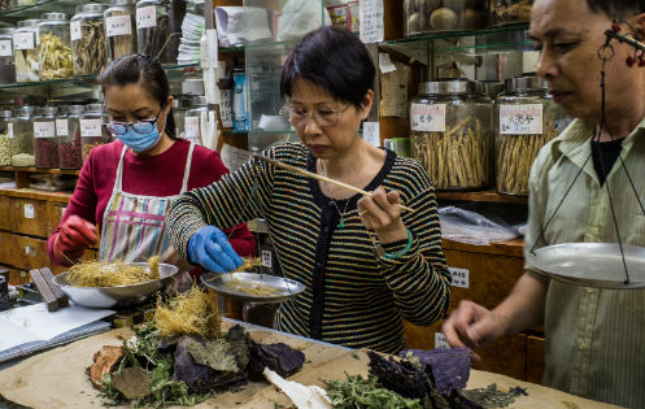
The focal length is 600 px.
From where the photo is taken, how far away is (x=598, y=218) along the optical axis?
4.87ft

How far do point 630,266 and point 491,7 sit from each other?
4.66ft

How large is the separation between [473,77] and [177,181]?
1508 millimetres

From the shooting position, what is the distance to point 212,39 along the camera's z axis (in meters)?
3.20

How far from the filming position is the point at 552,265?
1223 millimetres

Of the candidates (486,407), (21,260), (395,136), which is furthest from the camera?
(21,260)

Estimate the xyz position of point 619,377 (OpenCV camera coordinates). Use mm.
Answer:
(710, 412, 1463)

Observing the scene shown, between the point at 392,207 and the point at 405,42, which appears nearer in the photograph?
the point at 392,207

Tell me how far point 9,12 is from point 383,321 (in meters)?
4.40

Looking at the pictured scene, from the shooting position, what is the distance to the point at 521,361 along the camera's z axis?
92.2 inches

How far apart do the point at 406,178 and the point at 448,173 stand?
808mm

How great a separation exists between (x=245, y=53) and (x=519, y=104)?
1528 mm

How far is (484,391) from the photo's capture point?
4.18ft

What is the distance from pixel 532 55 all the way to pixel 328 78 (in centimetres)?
151

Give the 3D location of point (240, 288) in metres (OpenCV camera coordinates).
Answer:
(-0.22, 0.22, 1.58)

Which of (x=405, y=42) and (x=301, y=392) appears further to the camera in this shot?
(x=405, y=42)

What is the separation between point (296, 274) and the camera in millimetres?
1799

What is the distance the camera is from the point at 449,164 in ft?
8.11

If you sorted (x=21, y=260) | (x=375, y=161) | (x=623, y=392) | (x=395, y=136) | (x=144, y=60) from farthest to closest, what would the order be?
(x=21, y=260) → (x=395, y=136) → (x=144, y=60) → (x=375, y=161) → (x=623, y=392)

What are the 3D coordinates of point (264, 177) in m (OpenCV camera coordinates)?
(-0.18, -0.09, 1.89)

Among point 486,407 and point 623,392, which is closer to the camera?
point 486,407

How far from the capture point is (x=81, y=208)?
2.54 meters

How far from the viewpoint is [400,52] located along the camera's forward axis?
269 cm
